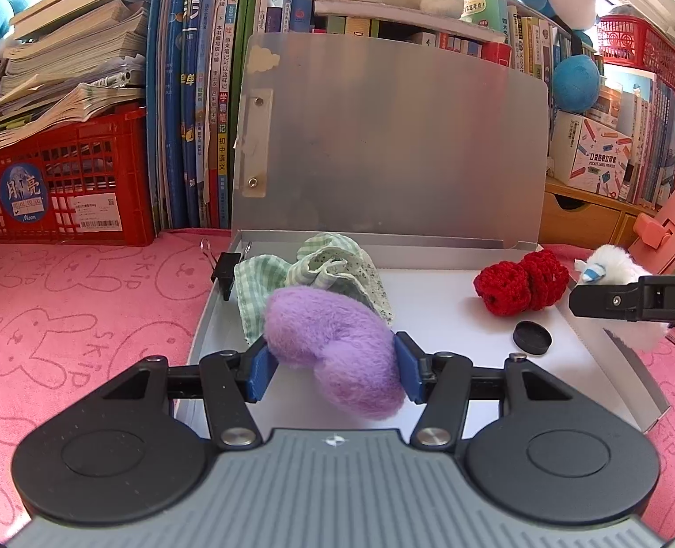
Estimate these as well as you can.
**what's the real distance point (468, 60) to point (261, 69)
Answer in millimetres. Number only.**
202

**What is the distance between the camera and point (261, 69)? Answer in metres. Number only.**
0.250

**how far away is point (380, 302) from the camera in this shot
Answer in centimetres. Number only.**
20.3

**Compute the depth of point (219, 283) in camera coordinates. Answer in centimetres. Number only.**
21.2

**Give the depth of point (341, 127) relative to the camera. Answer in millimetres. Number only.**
277

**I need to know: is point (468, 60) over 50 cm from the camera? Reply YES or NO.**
NO

